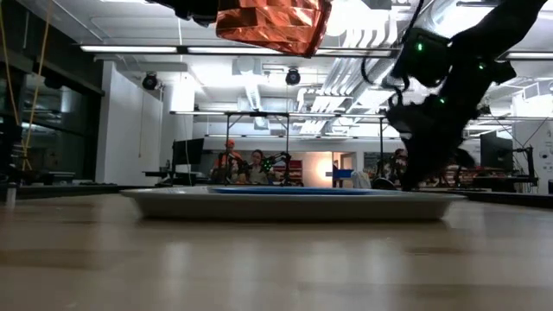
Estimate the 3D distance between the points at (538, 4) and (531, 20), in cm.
3.6
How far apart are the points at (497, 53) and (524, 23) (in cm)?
4.4
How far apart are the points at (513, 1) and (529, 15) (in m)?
0.029
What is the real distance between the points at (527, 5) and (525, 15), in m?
0.024
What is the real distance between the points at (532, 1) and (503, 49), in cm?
8.1
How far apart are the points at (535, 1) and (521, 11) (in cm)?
3.5
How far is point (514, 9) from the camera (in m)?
0.381
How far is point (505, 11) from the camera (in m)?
0.383
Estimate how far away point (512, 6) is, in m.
0.382
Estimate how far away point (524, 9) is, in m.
0.382
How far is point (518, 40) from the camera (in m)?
0.377
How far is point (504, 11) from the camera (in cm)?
38.3
